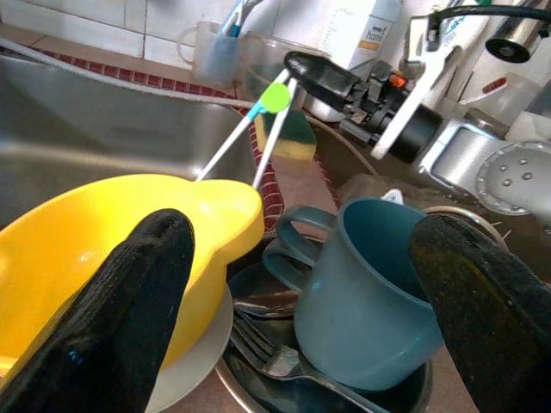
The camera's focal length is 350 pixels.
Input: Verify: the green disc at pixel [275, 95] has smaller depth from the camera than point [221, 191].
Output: no
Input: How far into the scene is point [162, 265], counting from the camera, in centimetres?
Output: 7.7 centimetres
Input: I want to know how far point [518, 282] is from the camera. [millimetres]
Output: 66 millimetres
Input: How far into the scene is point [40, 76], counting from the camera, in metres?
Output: 0.443 metres
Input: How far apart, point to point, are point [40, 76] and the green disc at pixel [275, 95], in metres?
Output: 0.341 metres
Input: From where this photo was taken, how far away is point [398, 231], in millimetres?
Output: 218 millimetres
